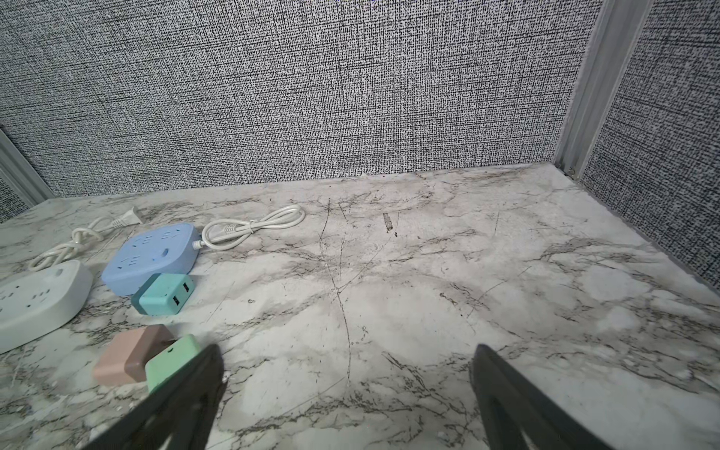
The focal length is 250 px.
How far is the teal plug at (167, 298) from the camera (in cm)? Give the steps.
Real span ≈ 5.1 cm
Opposite edges: (147, 280), (180, 309)
Apparent span = √((180 - 147)² + (309 - 280)²) = 44 px
Depth = focal length × real span / apparent span = 250 × 5.1 / 44 = 29.0 cm
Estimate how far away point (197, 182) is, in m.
0.59
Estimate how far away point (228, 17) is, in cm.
42.7
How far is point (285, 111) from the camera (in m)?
0.50
